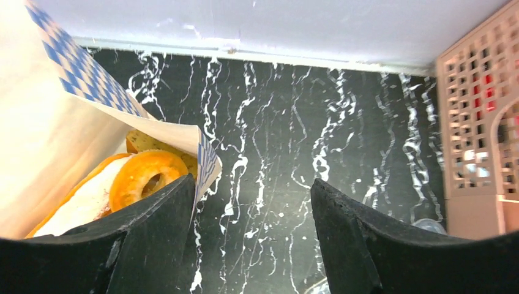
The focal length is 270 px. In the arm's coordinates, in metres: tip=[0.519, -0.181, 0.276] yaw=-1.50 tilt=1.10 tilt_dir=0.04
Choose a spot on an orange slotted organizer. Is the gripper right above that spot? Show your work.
Orange slotted organizer: pixel (477, 135)
Where the gripper would land: (242, 199)
Gap right in the picture ≈ 0.344 m
Gap up in the picture ≈ 0.094 m
Picture right, in the arm's axes = (cos(yaw), sin(yaw)) = (cos(-1.50), sin(-1.50)) = (0.071, -0.997)
Picture up, in the arm's axes = (-sin(yaw), cos(yaw)) = (0.997, 0.071)
Move = gap right * picture right + gap up * picture up = 0.344 * (0.071, -0.997) + 0.094 * (0.997, 0.071) = (0.118, -0.336) m
New position = tip + move = (0.519, -0.181) + (0.118, -0.336) = (0.637, -0.517) m
Length of the move = sqrt(0.118^2 + (-0.336)^2) = 0.356 m
Lined up (within 0.02 m)? 0.356 >= 0.02, so no
